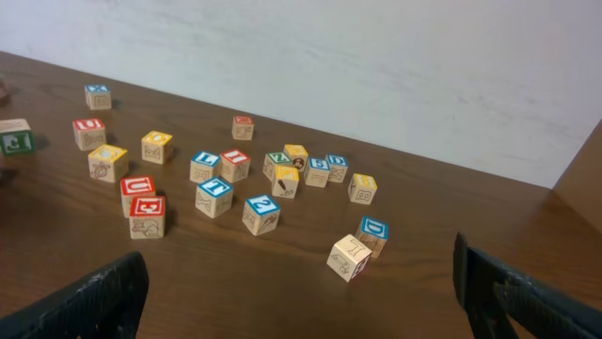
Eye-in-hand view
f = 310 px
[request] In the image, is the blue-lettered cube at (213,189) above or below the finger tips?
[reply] above
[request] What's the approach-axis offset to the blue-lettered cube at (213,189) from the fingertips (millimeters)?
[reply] 225 mm
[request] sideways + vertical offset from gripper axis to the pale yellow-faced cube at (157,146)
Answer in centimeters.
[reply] left 18.3 cm; down 6.6 cm
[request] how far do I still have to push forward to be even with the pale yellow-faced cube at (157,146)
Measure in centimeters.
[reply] 29.5 cm
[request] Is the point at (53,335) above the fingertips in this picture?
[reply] no
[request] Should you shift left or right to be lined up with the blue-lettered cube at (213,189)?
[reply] left
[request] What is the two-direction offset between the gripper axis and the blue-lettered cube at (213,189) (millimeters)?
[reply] left 94 mm; down 91 mm
